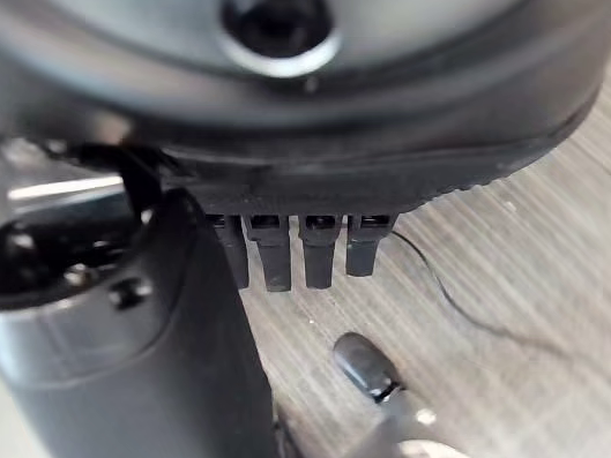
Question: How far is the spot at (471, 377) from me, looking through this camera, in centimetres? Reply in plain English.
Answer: From the viewpoint of this photo, the spot at (471, 377) is 58.0 centimetres away.

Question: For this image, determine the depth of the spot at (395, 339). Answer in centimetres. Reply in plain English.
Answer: From where the picture was taken, the spot at (395, 339) is about 60.2 centimetres away.

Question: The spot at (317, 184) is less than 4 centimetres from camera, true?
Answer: No.

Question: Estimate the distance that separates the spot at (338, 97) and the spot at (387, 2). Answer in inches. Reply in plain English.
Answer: A straight line from the spot at (338, 97) to the spot at (387, 2) would be 0.5 inches long.

